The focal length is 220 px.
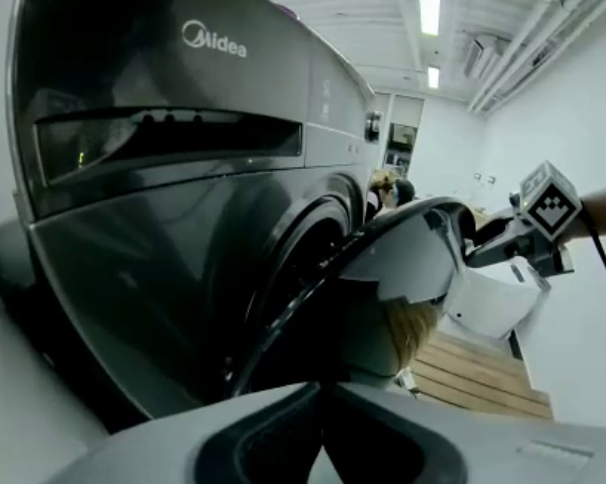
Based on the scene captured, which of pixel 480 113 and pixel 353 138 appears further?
pixel 480 113

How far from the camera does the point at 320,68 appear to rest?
19.8 cm

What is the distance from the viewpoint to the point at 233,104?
135 millimetres

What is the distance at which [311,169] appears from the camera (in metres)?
0.237

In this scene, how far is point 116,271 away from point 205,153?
8.5 cm

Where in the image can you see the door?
(356, 270)

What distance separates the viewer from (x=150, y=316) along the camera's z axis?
0.125 m

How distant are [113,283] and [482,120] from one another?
17.723ft

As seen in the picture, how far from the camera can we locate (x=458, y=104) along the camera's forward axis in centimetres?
366.3

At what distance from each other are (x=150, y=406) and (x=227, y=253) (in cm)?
14.1

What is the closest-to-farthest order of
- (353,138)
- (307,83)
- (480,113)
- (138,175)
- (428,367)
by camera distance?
(138,175) < (307,83) < (353,138) < (428,367) < (480,113)

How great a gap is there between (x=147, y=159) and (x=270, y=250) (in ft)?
0.452

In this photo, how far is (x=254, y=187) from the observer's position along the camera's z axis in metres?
0.175

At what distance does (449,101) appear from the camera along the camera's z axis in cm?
375.3

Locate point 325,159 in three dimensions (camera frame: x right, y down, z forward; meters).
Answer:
(0.025, -0.097, 0.257)

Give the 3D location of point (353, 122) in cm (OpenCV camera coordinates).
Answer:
(7.0, -17.4, 30.7)

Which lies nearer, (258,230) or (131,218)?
(131,218)

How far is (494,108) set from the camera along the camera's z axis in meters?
3.096
